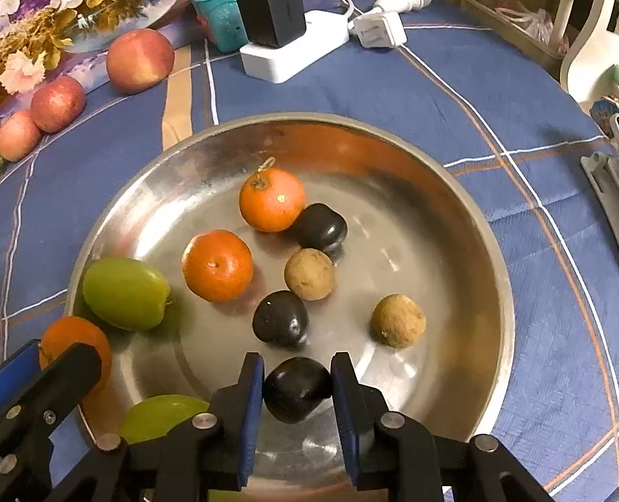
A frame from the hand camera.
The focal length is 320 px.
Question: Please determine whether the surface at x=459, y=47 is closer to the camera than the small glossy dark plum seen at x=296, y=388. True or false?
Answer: false

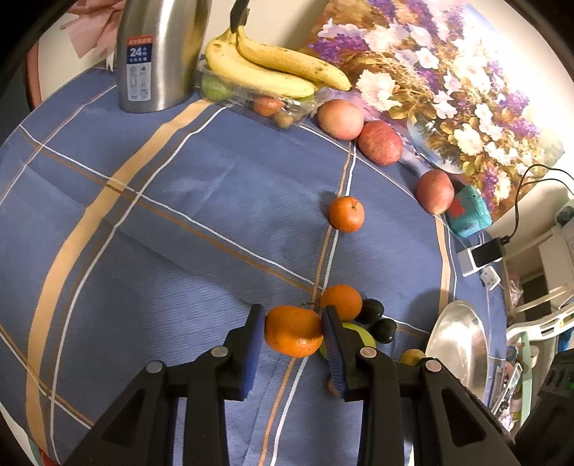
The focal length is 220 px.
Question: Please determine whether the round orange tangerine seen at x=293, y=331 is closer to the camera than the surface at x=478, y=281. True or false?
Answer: true

